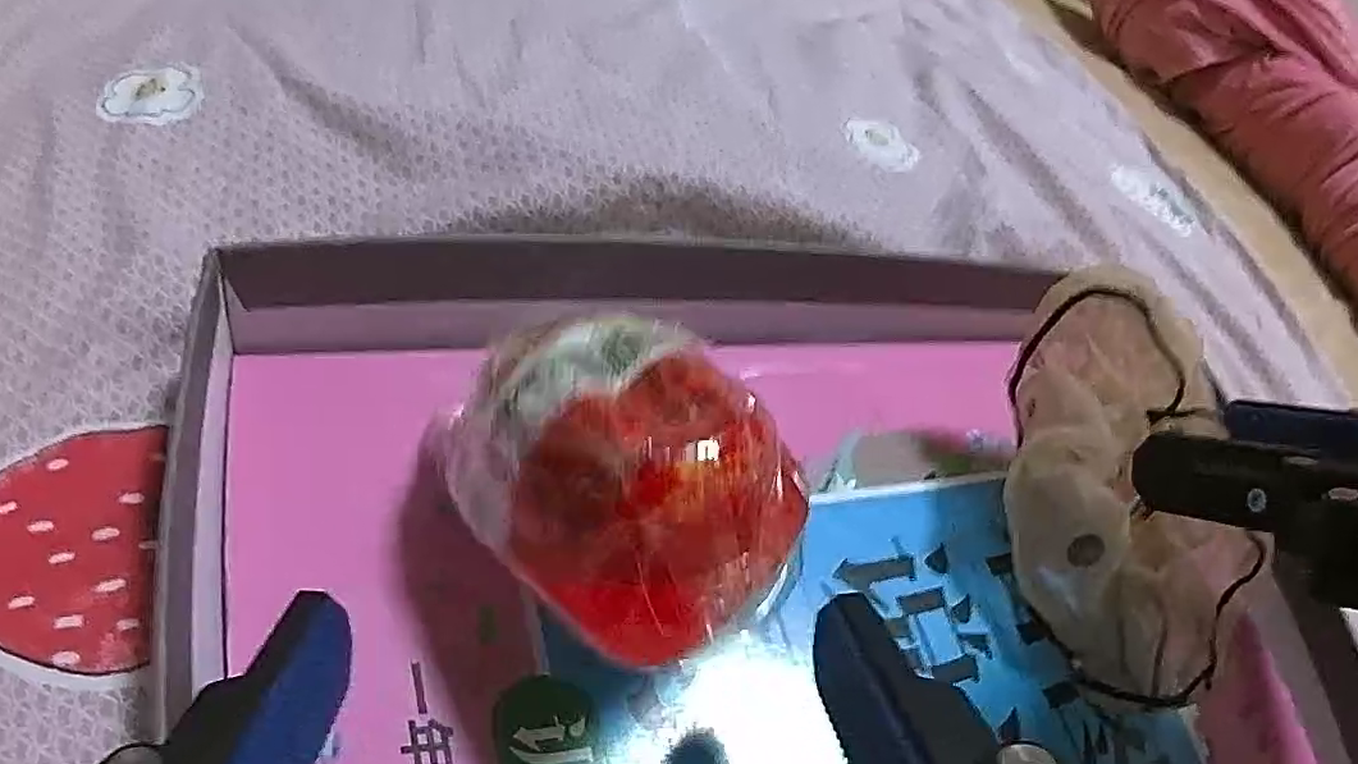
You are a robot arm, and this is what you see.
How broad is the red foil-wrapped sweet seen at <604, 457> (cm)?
Just about 5.9 cm.
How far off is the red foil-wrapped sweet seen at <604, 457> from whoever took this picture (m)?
It's about 0.112 m away.
